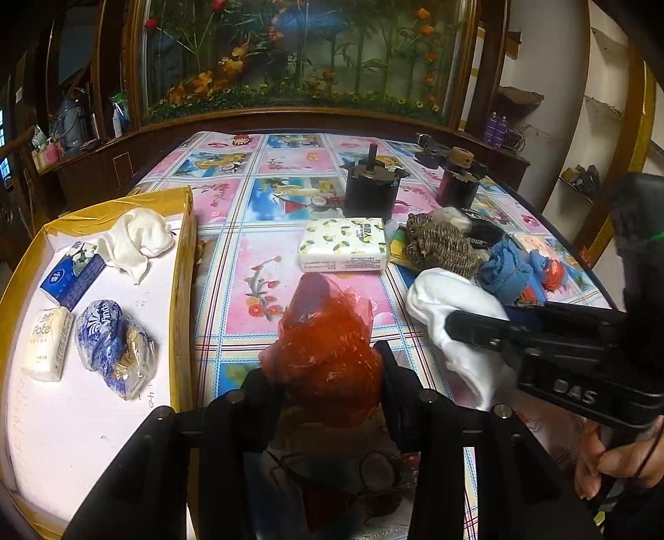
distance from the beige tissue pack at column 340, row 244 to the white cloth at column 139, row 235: 18.8 centimetres.
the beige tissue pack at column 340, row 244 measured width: 7.2 centimetres.
